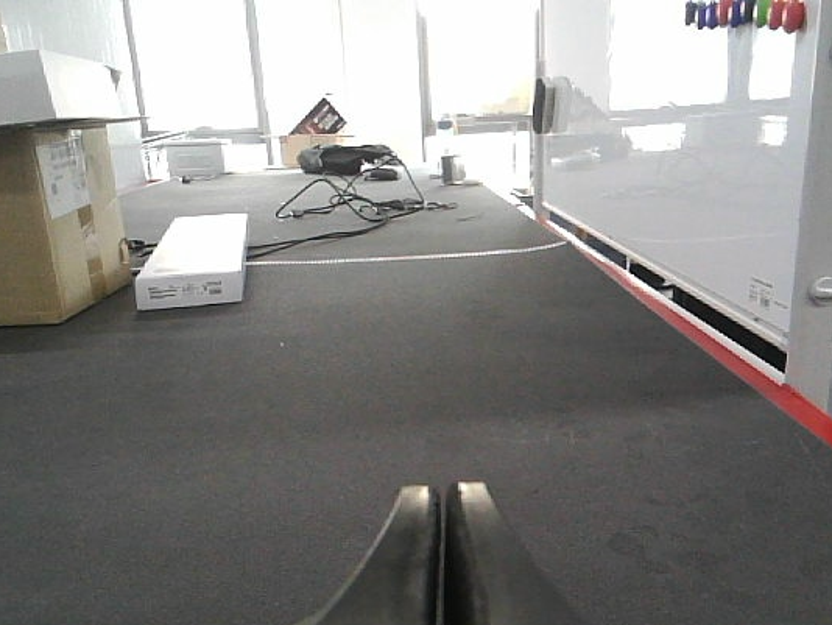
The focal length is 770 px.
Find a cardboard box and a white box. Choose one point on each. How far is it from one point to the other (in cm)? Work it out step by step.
Cardboard box: pixel (33, 250), depth ≈ 97.3 cm
White box: pixel (197, 265), depth ≈ 110.7 cm
Gap across the image ≈ 16.1 cm
Depth gap = 110.7 - 97.3 = 13.4 cm
Total distance = sqrt(gap across the image^2 + depth gap^2) = sqrt(16.1^2 + 13.4^2) = 20.9 cm
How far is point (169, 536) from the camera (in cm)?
49.9
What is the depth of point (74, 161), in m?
1.044
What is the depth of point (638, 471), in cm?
55.9
